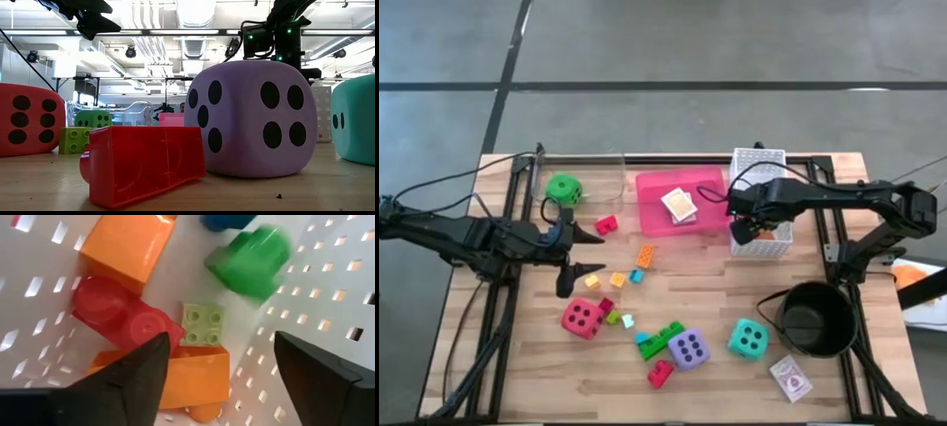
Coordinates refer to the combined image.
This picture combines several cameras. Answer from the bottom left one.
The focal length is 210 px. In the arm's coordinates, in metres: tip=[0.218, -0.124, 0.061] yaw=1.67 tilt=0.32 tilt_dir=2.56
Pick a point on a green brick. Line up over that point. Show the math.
Green brick: at (252, 260)
Spot straight below the gripper: (204, 324)
Error right in the picture ≈ 0.023 m
Error up in the picture ≈ 0.045 m
Picture right, in the arm's axes = (cos(yaw), sin(yaw)) = (cos(1.67), sin(1.67)) = (-0.099, 0.995)
Picture up, in the arm's axes = (-sin(yaw), cos(yaw)) = (-0.995, -0.099)
Move = error right × picture right + error up × picture up = 0.023 × (-0.099, 0.995) + 0.045 × (-0.995, -0.099) = (-0.047, 0.018) m
Goal = tip + move = (0.218, -0.124) + (-0.047, 0.018) = (0.171, -0.106) m
Length of the move = √((-0.047)² + 0.018²) = 0.050 m
Lined up to begin with (within 0.02 m)? 0.050 ≥ 0.02, so no
